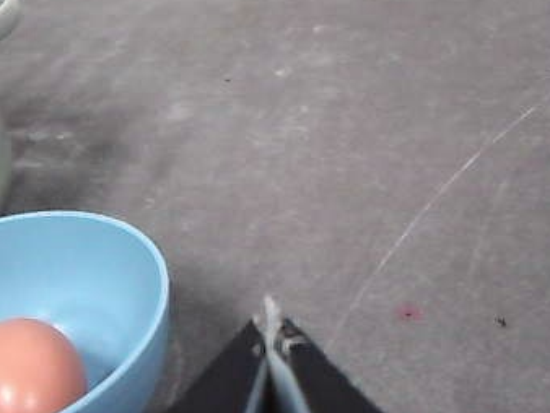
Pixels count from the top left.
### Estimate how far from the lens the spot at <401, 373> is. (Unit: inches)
About 11.1 in

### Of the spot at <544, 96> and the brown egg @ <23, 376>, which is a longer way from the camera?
The spot at <544, 96>

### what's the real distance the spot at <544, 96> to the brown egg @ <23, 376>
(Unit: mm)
About 344 mm

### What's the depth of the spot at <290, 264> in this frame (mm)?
About 343 mm

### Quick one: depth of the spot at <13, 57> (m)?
About 0.603 m

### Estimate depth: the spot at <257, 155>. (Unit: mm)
About 431 mm

